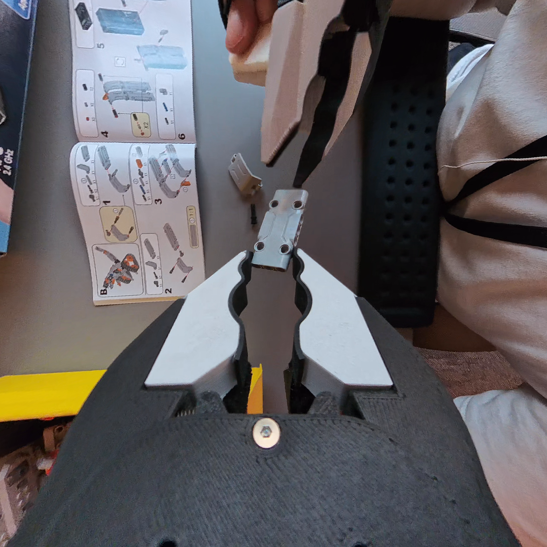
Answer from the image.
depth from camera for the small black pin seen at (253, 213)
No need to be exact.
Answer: 27 cm.
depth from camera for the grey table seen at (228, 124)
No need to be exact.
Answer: 27 cm.
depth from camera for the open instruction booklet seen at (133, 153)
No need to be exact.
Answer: 24 cm.
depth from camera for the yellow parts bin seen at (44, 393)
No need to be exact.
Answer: 20 cm.
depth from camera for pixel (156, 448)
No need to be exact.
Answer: 5 cm.
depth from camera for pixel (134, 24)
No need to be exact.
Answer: 25 cm.
